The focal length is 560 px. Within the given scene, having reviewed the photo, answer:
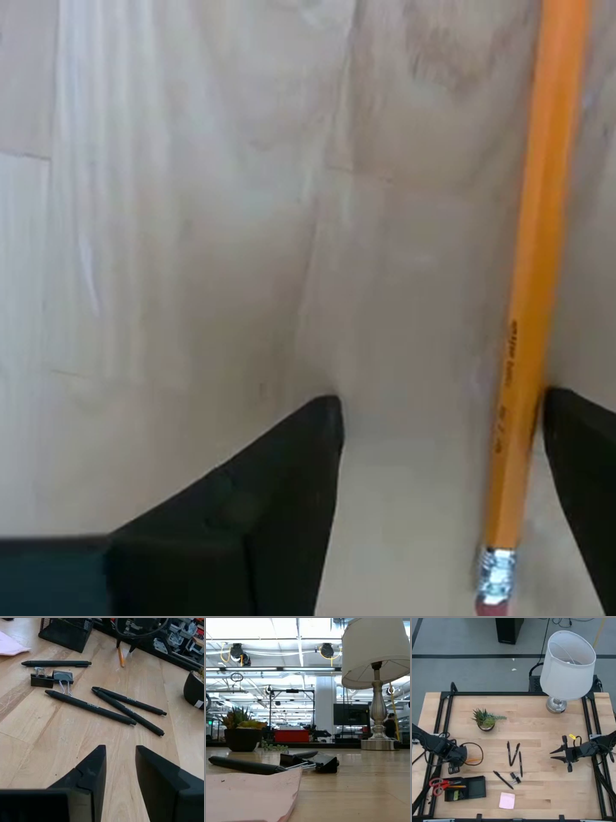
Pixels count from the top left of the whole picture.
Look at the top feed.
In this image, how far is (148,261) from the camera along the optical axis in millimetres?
93

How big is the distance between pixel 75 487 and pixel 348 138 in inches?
3.14

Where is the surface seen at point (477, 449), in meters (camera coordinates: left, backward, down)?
(-0.030, -0.094, 0.025)

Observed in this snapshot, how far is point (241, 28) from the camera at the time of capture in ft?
0.26

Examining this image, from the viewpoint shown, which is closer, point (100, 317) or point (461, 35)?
point (461, 35)

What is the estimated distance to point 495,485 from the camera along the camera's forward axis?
9.5cm

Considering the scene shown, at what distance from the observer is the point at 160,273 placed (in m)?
0.09

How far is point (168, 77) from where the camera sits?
84 mm

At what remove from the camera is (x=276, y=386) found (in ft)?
0.32

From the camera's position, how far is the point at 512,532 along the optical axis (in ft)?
0.31

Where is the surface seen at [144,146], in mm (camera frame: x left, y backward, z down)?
(24, -87, -24)

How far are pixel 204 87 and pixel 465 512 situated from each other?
0.08 meters

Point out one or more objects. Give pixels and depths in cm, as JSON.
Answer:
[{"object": "orange pencil", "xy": [526, 344], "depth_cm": 8.6}]

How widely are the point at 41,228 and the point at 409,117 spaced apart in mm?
60

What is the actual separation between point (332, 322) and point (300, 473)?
1.00 inches

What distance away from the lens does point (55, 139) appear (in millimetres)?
89
